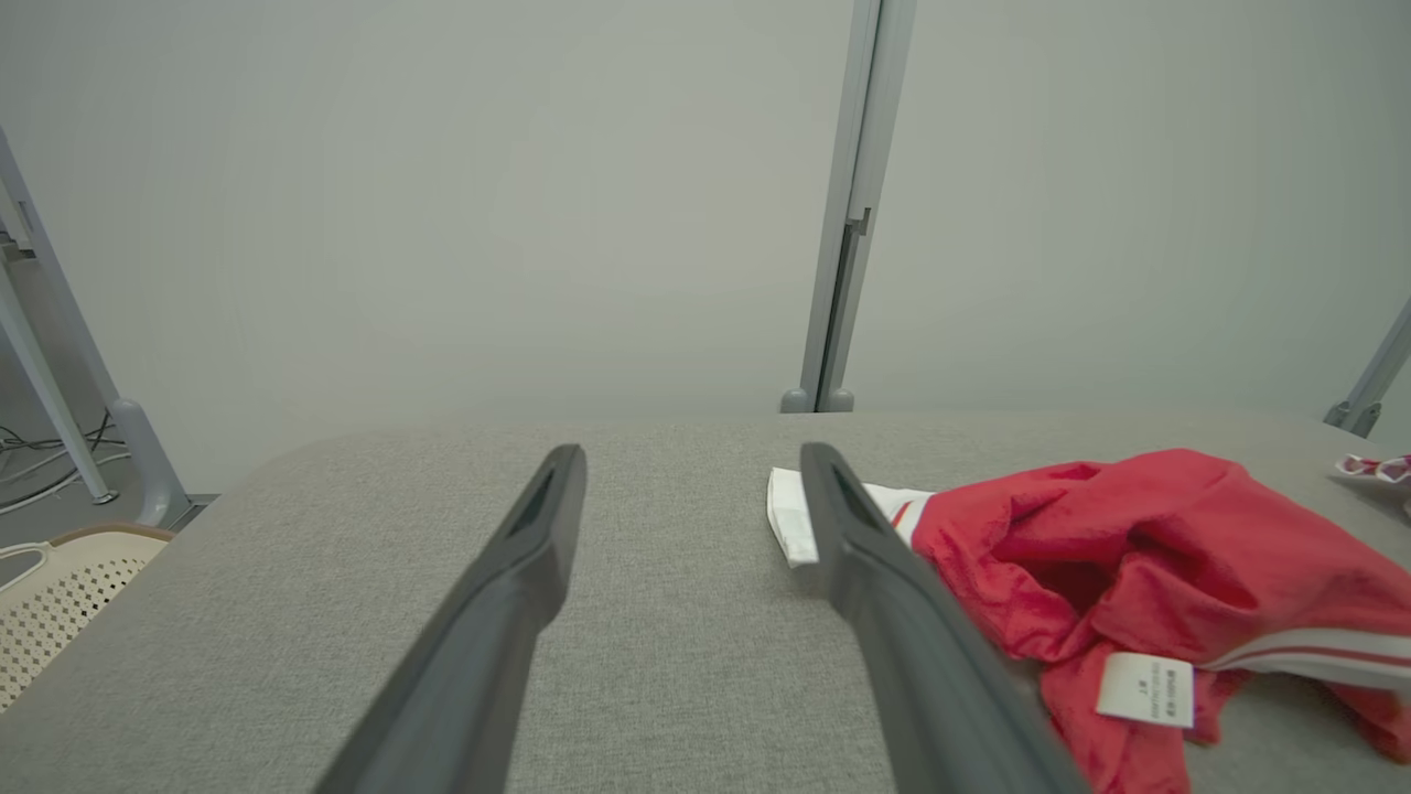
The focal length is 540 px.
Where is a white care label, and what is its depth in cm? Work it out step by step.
Location: (1149, 682)
Opposite edges: (1144, 720), (1154, 656)
Size in the image = √((1154 - 1144)² + (720 - 656)²) = 65 px
Physical size ≈ 2.5 cm
Depth = focal length × physical size / size in the image = 540 × 2.5 / 65 = 20.8 cm
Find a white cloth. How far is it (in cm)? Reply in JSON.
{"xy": [786, 505], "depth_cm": 34.5}
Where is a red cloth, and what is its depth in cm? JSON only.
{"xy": [1143, 555], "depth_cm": 22.5}
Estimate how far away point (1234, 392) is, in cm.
91.8
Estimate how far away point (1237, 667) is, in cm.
22.4
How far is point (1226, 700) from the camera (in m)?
0.233
